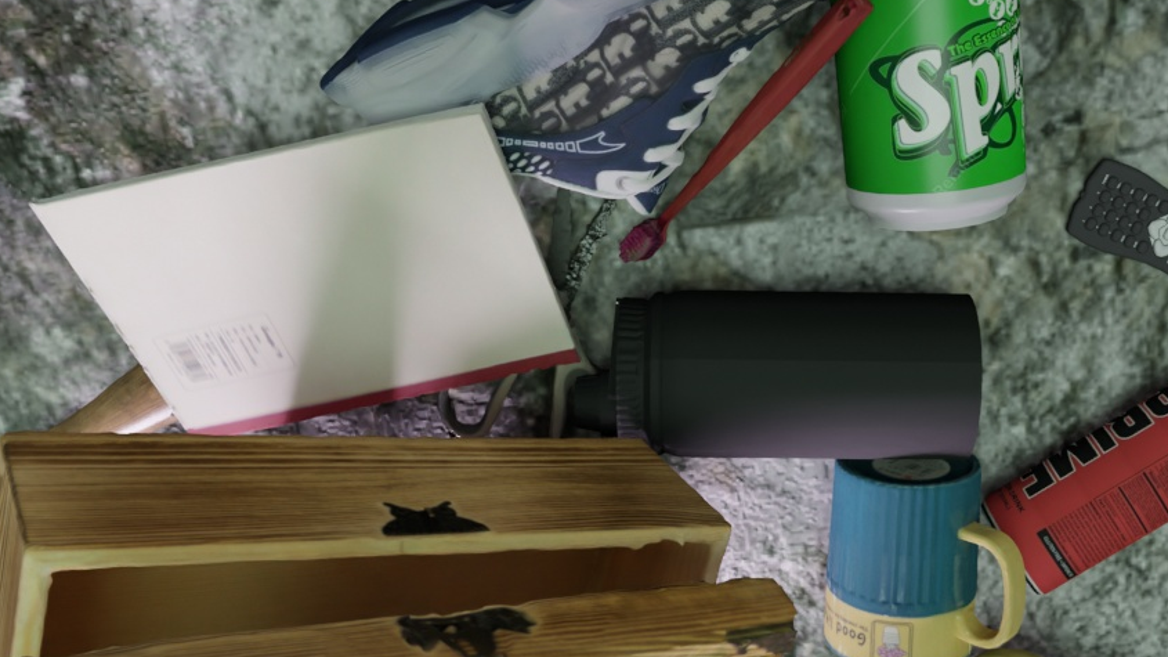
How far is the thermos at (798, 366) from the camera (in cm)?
64.9
